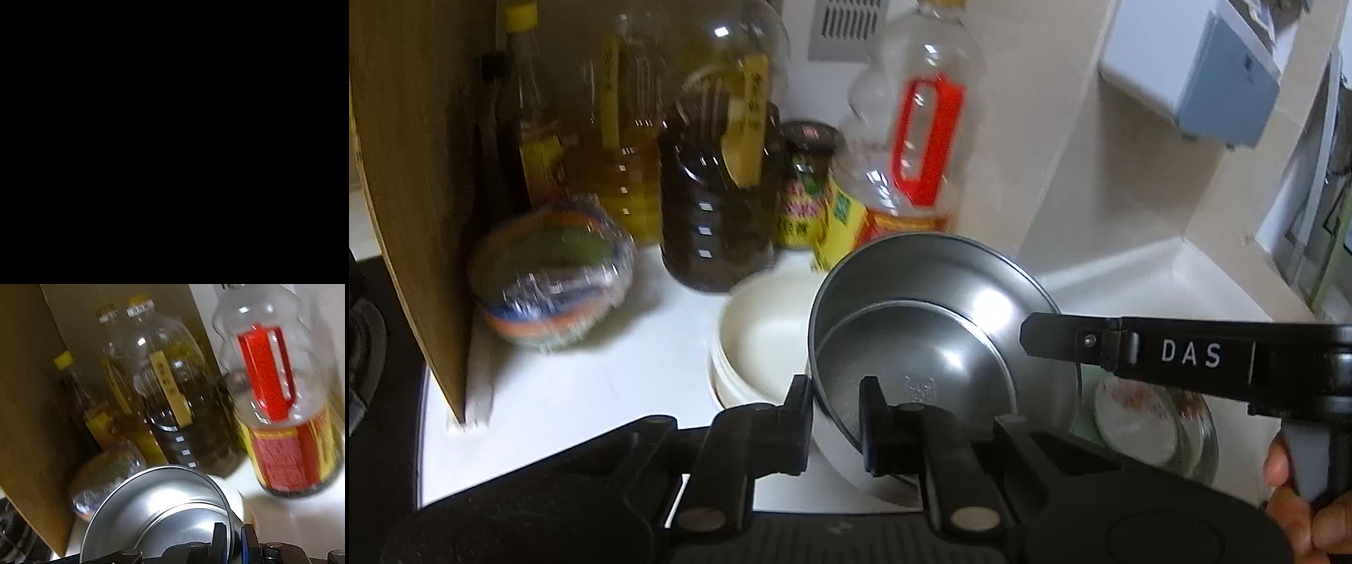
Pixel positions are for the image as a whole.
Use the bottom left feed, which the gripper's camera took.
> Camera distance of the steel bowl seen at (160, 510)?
19.5 cm.
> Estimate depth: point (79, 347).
61.6 cm.
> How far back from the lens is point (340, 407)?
35.0 cm.
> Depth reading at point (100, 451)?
56.8 cm.
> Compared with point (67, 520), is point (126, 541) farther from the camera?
No.
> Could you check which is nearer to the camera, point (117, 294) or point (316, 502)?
Point (316, 502).
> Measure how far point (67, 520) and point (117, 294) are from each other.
41.7 cm.
